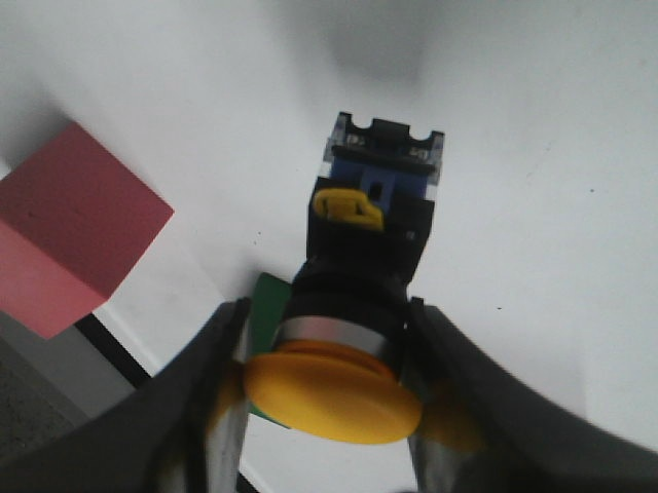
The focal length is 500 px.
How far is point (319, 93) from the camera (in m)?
0.191
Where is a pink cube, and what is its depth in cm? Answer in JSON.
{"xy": [80, 218], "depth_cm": 20.9}
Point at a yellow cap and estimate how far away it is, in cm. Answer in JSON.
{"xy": [325, 389], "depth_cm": 9.2}
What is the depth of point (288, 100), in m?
0.196
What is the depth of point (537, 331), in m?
0.242
